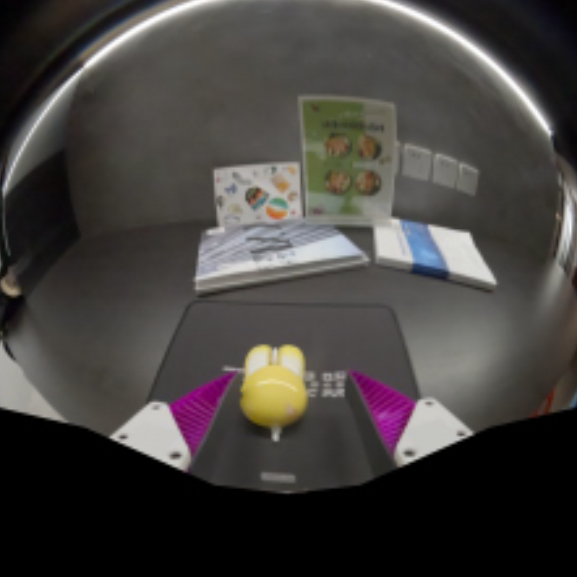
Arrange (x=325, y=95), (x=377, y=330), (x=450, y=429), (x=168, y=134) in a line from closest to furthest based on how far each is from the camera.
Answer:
(x=450, y=429) → (x=377, y=330) → (x=325, y=95) → (x=168, y=134)

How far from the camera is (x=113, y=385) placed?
19.9 cm

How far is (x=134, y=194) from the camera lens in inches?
21.19

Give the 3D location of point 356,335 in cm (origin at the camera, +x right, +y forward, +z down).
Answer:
(8.5, 27.2, 5.9)

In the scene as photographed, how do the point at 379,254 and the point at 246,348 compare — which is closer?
the point at 246,348

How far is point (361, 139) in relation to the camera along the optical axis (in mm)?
395

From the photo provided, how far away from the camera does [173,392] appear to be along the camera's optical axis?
20.5cm

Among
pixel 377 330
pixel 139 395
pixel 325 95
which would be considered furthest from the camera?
pixel 325 95

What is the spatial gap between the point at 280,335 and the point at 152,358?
0.167m

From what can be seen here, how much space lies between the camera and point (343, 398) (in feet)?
0.680

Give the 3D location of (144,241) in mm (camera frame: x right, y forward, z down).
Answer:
(-378, 506, -123)

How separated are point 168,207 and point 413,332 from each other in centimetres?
67.1

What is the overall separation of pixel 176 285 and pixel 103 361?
18.4cm

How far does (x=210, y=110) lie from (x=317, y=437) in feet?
2.184

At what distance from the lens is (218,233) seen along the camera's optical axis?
0.493 metres

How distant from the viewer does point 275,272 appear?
1.201ft

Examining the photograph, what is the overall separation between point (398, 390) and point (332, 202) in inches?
16.59

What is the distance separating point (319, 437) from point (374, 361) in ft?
0.357

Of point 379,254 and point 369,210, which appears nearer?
point 379,254

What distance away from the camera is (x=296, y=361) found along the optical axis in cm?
20.5

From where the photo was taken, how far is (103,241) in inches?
21.40

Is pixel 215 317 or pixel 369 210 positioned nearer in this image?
pixel 215 317

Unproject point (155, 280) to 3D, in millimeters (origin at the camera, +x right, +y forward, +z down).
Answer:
(-245, 369, -14)
